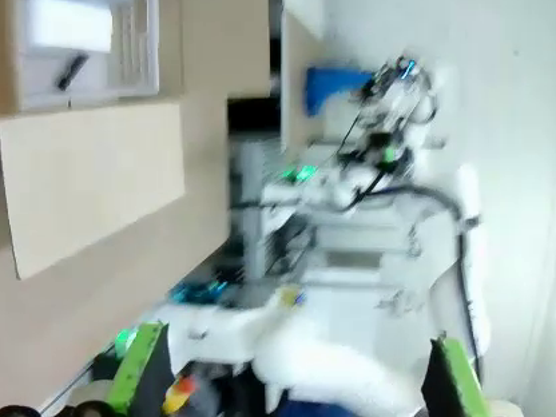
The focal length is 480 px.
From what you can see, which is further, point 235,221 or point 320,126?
point 320,126

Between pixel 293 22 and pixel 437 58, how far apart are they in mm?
1576

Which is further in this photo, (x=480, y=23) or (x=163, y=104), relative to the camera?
(x=480, y=23)

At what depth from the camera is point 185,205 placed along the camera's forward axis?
3.048 feet

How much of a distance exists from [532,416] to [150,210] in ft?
11.749

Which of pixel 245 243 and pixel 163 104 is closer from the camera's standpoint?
pixel 163 104

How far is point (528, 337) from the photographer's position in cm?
319.0

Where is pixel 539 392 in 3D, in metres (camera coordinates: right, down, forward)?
(1.919, 1.325, 3.013)

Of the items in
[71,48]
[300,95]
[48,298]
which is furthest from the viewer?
[300,95]

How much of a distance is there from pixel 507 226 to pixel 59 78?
3222 millimetres

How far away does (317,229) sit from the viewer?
306.7 centimetres

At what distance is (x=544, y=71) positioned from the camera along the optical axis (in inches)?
114.45

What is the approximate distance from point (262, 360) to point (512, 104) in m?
2.854

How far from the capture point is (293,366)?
84.4cm

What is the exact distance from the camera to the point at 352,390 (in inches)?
30.81

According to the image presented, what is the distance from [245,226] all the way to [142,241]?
3.978 ft

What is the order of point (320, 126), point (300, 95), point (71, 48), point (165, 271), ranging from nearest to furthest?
point (71, 48) < point (165, 271) < point (300, 95) < point (320, 126)

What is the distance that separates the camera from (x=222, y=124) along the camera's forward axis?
111.3 cm

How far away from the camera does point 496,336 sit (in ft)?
10.688

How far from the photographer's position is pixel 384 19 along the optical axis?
10.138 feet

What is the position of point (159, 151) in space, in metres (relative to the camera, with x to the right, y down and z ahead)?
(-0.151, -0.073, 0.605)

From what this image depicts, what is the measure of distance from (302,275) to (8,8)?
2263mm

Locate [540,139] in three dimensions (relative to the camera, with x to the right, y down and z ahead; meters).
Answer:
(1.808, -0.481, 2.987)
